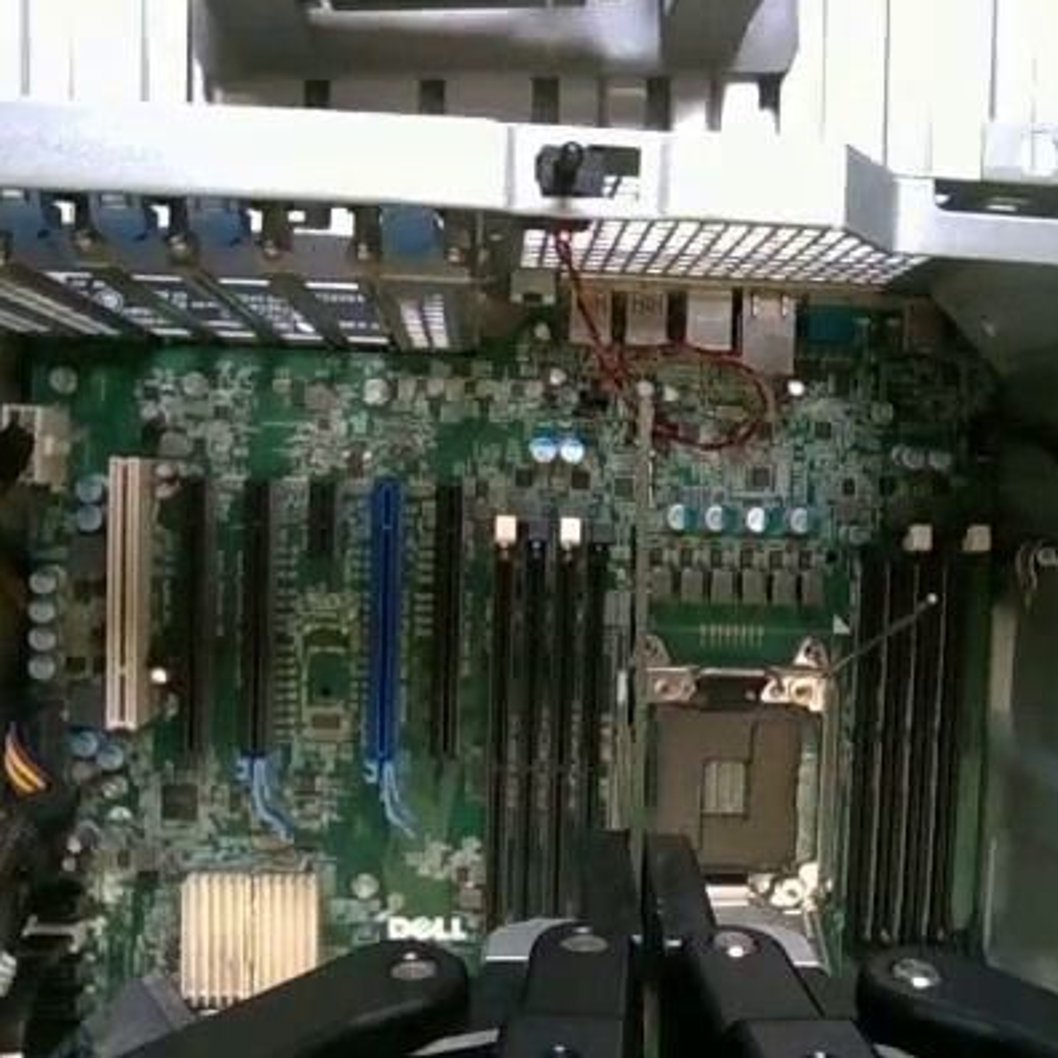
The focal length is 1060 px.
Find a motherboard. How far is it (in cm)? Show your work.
Pixel: (394, 623)
Edges: (28, 679), (978, 633)
Apparent span = √((978 − 28)² + (679 − 633)²) = 951 px
Actual span ≈ 31.8 cm
Depth = focal length × actual span ÷ apparent span = 1060 × 31.8 ÷ 951 = 35.4 cm
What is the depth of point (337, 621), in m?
0.349
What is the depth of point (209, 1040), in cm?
8.8
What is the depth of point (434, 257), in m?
0.237
